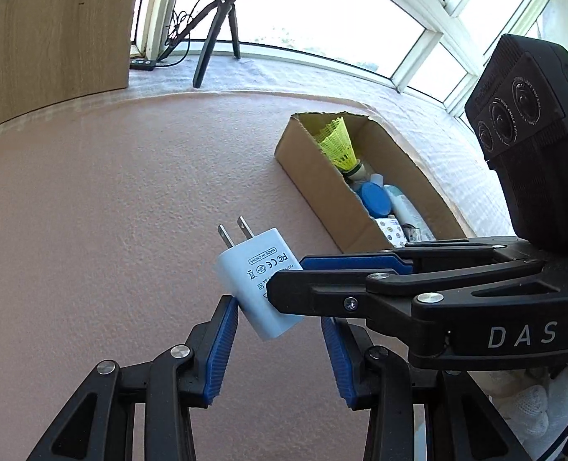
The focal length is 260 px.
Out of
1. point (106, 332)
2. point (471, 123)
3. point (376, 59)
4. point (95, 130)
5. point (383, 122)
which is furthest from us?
point (376, 59)

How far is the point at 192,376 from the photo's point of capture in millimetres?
69

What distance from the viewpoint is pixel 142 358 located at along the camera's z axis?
5.92 inches

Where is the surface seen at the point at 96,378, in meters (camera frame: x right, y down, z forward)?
(-0.059, 0.047, 0.055)

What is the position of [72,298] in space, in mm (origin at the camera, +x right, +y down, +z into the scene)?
(-166, 53, 147)

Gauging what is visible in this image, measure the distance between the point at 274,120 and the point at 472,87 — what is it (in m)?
1.523

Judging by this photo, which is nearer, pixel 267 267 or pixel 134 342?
pixel 267 267

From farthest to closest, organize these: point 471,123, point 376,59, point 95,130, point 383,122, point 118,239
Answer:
point 376,59, point 383,122, point 95,130, point 118,239, point 471,123

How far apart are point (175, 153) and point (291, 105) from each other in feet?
0.795

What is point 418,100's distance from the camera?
0.980 metres

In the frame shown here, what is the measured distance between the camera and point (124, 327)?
0.157m

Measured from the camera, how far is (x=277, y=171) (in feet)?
1.000

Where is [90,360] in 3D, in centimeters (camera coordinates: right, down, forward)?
(-14.1, 9.5, 13.1)

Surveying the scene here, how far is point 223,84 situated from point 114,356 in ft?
1.386

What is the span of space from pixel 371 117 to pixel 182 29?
443 millimetres

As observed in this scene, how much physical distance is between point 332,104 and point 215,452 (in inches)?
22.64

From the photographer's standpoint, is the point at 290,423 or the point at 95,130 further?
the point at 95,130

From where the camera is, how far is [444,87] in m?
1.088

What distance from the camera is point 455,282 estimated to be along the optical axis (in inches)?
2.63

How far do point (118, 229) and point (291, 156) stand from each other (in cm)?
20.1

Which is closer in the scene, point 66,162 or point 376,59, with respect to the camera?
point 66,162

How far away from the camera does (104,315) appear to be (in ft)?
0.505

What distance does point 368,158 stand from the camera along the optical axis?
38.5 centimetres
